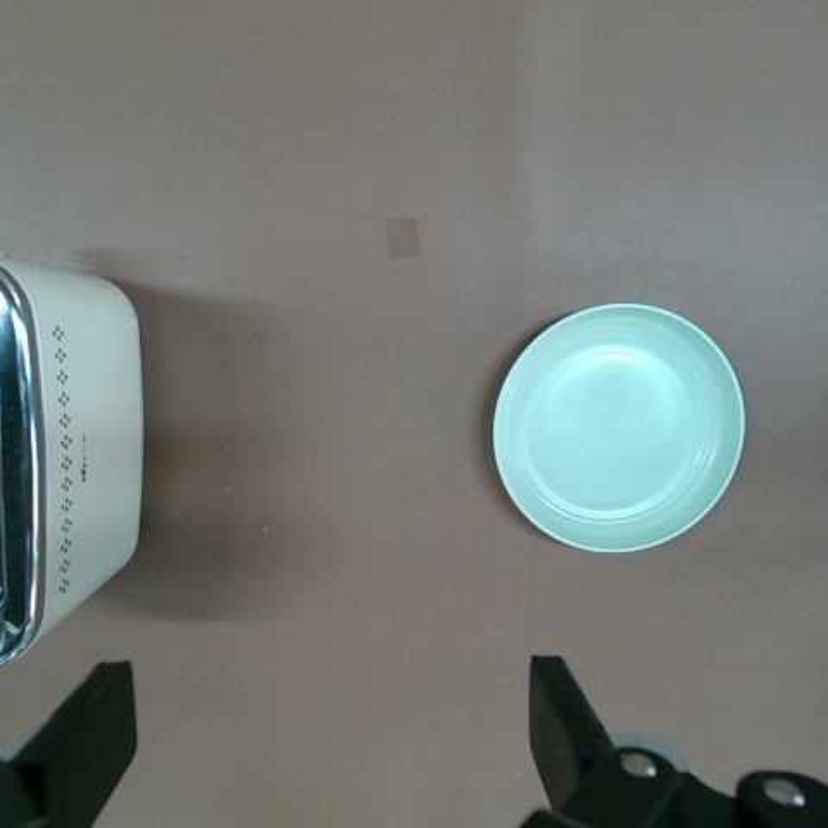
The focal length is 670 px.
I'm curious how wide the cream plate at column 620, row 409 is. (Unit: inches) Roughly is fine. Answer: 8 inches
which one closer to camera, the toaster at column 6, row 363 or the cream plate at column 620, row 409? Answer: the toaster
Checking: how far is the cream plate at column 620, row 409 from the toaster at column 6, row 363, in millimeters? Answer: 437 millimeters
